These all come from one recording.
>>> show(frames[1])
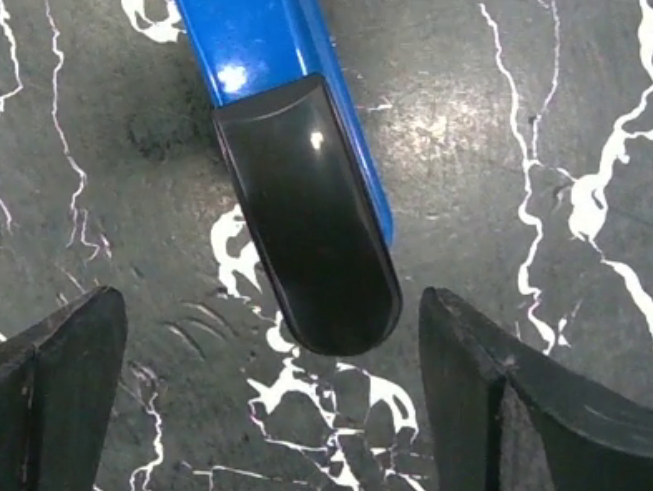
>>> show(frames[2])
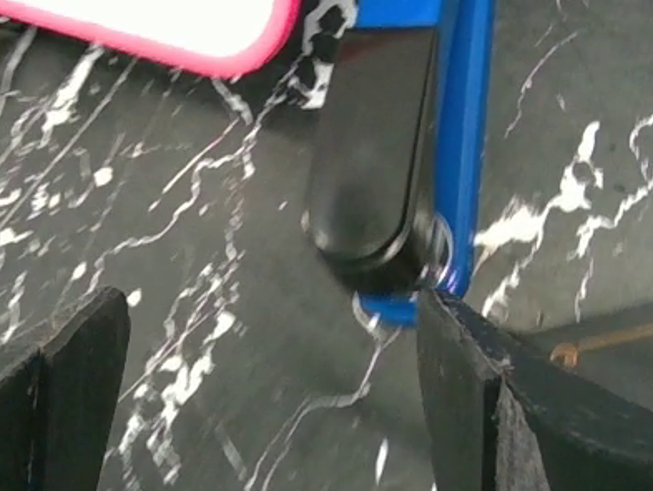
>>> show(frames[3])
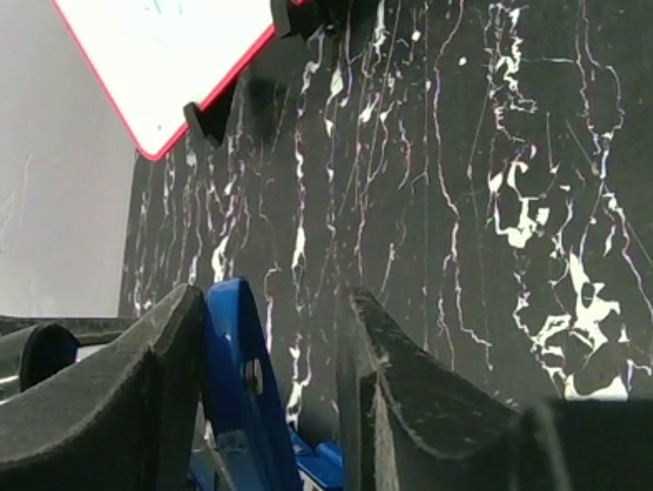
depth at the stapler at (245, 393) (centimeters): 14
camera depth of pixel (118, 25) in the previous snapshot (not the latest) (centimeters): 21
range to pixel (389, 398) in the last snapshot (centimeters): 9
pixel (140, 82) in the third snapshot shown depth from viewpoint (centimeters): 61
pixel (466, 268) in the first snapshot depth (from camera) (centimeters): 23
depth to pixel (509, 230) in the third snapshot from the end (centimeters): 22
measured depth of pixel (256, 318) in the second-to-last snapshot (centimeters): 24
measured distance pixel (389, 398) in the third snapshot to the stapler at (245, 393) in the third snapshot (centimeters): 6
